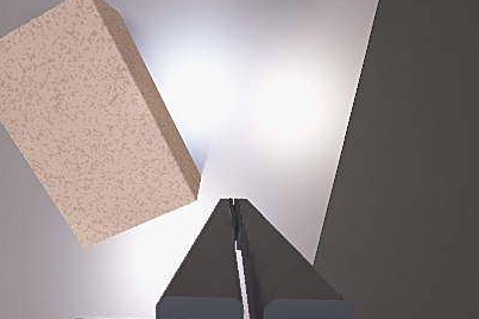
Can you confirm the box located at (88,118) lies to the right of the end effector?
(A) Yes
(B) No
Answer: B
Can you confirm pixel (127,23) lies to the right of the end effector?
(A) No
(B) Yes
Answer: A
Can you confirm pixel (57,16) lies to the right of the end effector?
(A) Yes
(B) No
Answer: B
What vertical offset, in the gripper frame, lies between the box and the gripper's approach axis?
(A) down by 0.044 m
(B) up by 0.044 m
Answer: B
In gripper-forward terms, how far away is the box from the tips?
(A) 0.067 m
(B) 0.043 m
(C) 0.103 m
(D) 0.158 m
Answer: B
